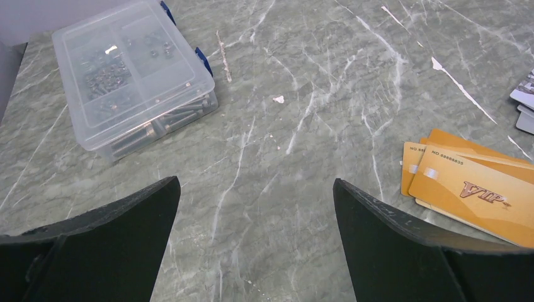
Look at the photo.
Q1. can u tell if the orange-gold VIP credit card at column 483, row 196 is left or right of gripper
A1. right

Q2. How much farther forward along the gripper's axis is the orange-gold VIP credit card at column 483, row 196 than the fingertips? (Unit: millimeters) A rough figure will do. Leave out the unit.
A2. 27

